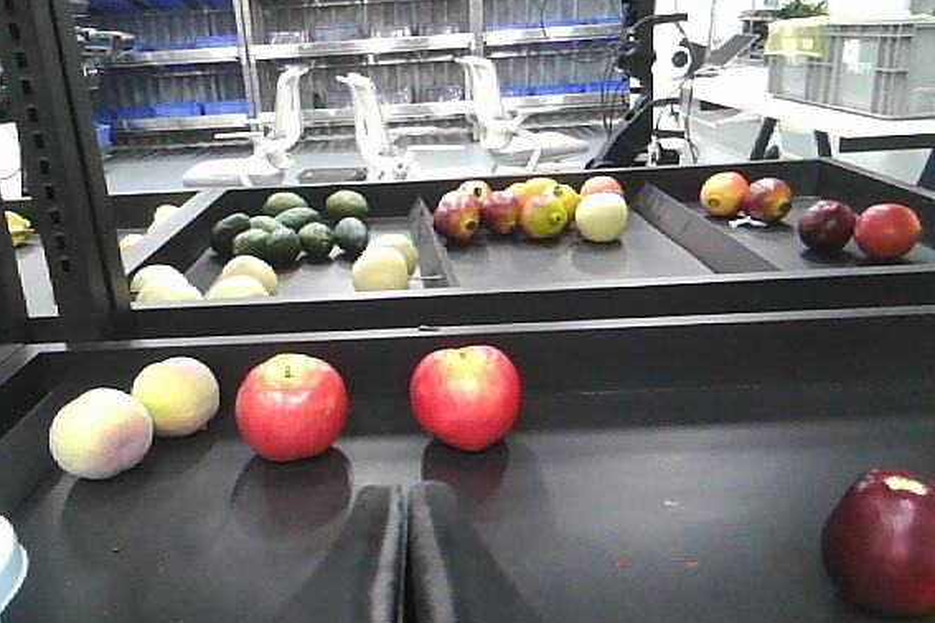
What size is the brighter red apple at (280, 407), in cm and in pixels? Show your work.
Real size ≈ 9.7 cm
Opposite edges: (236, 407), (348, 407)
Apparent size = 348 − 236 = 112 px
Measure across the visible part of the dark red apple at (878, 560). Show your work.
Real size ≈ 8.3 cm
Opposite edges: (878, 470), (878, 612)
Apparent size = 612 − 470 = 142 px
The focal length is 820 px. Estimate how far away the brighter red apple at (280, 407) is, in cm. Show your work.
Depth = focal length × real size ÷ apparent size = 820 × 9.7 ÷ 112 = 71.0 cm
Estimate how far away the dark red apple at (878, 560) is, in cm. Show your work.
Depth = focal length × real size ÷ apparent size = 820 × 8.3 ÷ 142 = 47.9 cm
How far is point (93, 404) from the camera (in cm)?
69.3
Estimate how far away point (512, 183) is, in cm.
153.3
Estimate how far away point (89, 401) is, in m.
0.696
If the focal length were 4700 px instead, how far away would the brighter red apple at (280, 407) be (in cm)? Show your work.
Depth = focal length × real size ÷ apparent size = 4700 × 9.7 ÷ 112 = 407.1 cm
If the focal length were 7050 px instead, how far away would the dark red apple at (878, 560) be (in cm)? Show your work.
Depth = focal length × real size ÷ apparent size = 7050 × 8.3 ÷ 142 = 412.1 cm
